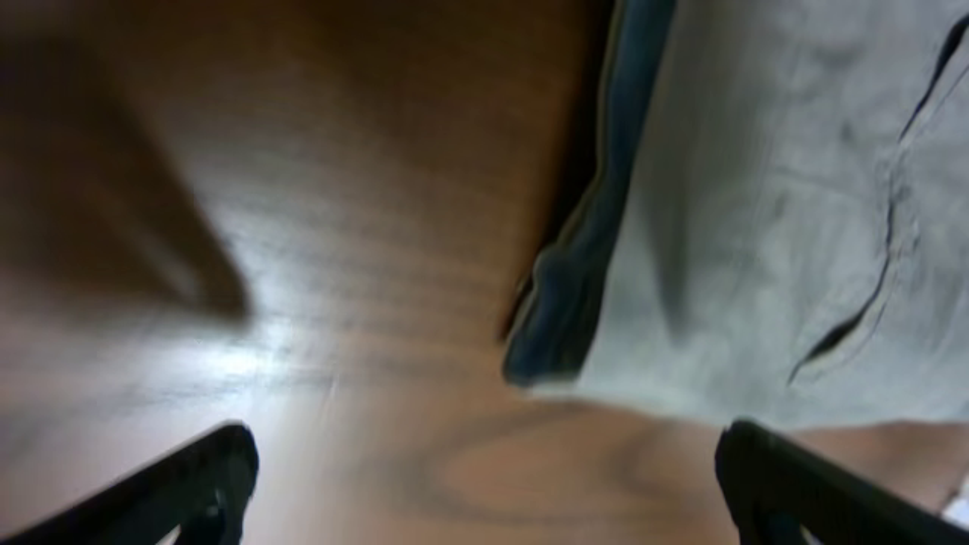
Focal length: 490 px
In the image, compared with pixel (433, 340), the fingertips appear lower.
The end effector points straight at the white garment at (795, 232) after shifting 4.3 inches to the right and 0.4 inches up.
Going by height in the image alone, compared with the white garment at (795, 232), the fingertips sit lower.
